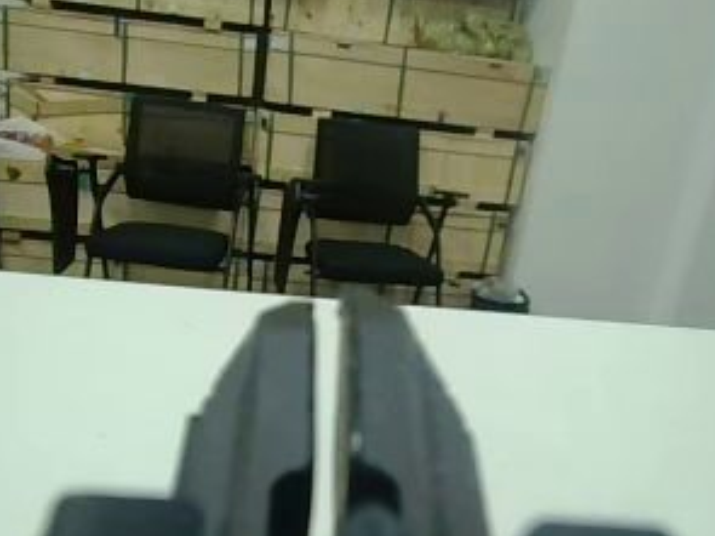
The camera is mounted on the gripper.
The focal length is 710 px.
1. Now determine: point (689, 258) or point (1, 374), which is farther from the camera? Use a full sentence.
Between point (689, 258) and point (1, 374), the object deeper in the scene is point (689, 258).
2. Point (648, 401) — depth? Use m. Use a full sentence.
The camera is separated from point (648, 401) by 0.55 m.
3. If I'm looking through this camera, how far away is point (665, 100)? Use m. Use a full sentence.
The camera sees point (665, 100) at a depth of 2.57 m.
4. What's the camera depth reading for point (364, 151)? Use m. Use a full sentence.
The camera is separated from point (364, 151) by 2.58 m.
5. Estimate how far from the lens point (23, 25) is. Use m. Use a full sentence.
From the viewpoint of this photo, point (23, 25) is 2.76 m away.
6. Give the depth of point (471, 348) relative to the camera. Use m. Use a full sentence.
The estimated depth of point (471, 348) from the camera is 0.61 m.
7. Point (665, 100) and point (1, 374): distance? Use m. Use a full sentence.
Going straight from point (665, 100) to point (1, 374) covers 2.55 m.
